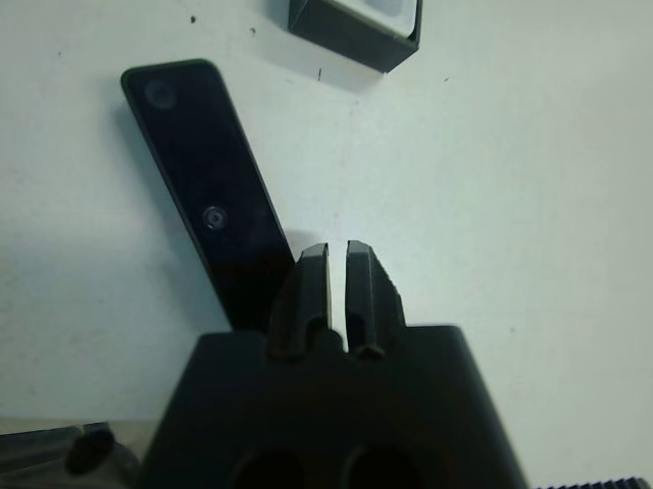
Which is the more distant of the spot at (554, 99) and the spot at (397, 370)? spot at (554, 99)
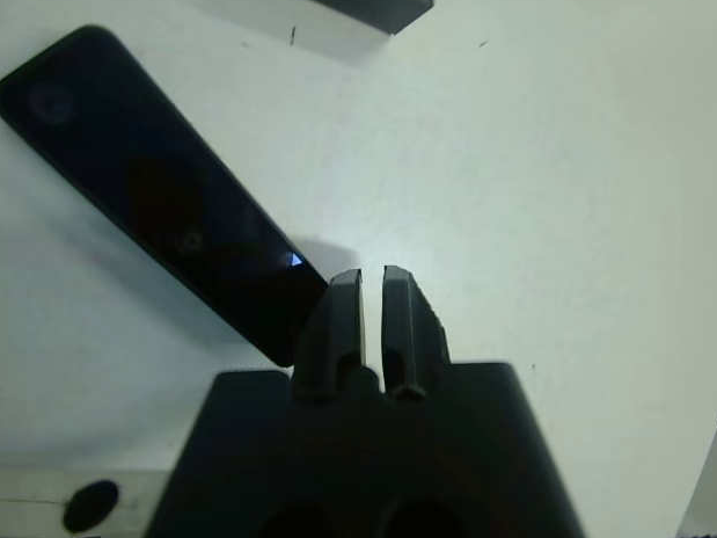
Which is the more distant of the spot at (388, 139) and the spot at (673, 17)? spot at (673, 17)
